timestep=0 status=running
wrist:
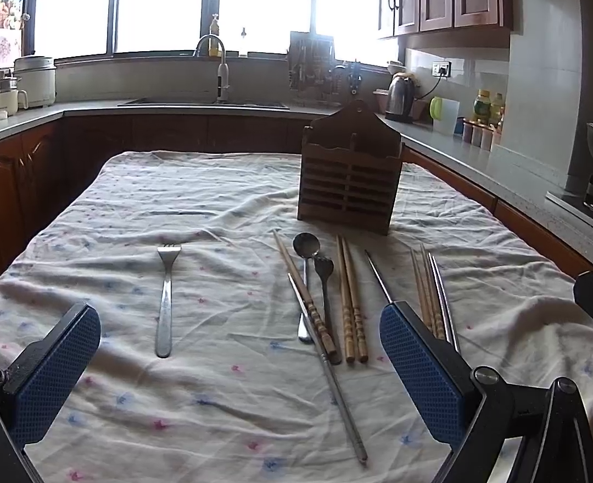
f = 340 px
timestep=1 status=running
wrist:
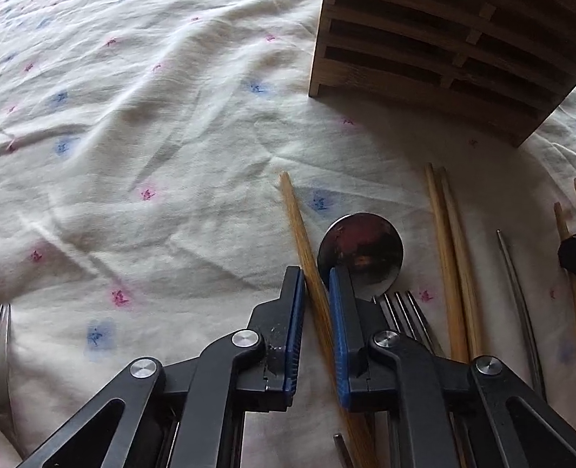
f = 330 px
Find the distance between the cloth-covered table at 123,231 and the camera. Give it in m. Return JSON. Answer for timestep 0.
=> {"value_m": 0.41}
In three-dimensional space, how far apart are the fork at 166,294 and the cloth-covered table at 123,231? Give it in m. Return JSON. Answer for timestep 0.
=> {"value_m": 0.16}
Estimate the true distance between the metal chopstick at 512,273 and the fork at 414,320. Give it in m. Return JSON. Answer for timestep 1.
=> {"value_m": 0.06}
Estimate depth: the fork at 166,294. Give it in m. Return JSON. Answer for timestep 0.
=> {"value_m": 0.31}
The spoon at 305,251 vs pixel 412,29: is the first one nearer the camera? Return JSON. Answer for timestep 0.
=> {"value": true}
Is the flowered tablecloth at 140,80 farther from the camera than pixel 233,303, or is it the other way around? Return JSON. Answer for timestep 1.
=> {"value": "flowered tablecloth at 140,80"}
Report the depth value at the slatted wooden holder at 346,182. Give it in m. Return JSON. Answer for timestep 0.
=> {"value_m": 0.48}
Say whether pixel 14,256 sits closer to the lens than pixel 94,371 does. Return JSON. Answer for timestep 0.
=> {"value": false}
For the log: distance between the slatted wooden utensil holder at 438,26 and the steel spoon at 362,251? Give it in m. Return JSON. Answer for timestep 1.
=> {"value_m": 0.10}
